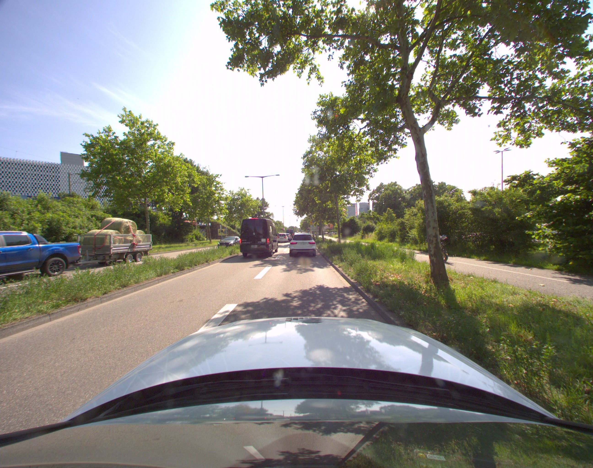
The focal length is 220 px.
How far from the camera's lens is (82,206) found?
32.0 meters

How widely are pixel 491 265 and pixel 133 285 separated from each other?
13.3 metres

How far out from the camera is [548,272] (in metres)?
7.74

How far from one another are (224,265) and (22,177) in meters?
114

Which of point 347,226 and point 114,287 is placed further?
point 347,226

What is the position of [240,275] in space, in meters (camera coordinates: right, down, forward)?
(-2.23, 1.59, 8.26)

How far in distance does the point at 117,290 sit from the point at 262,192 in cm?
2847

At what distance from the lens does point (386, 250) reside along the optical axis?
38.4 ft

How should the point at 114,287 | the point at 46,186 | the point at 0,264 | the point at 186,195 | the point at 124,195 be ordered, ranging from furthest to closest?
the point at 46,186
the point at 186,195
the point at 124,195
the point at 0,264
the point at 114,287

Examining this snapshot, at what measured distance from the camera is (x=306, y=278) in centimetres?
761

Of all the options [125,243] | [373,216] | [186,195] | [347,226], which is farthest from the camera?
[373,216]

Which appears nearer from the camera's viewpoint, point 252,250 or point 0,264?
point 0,264

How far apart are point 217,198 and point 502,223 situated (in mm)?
30940

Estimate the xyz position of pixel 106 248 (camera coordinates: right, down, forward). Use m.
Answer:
(-10.91, 0.87, 12.47)

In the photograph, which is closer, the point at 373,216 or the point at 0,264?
the point at 0,264

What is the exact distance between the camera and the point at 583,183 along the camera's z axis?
7.05 metres

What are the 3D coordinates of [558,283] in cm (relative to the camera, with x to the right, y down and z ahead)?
(702, 137, 603)

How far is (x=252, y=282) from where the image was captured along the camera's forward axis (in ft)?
23.2

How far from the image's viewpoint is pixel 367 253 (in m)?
12.9

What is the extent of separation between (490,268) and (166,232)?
4988 cm

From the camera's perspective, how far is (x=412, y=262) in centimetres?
994

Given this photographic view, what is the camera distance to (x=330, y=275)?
7933 millimetres

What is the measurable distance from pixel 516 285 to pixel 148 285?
10.2 metres
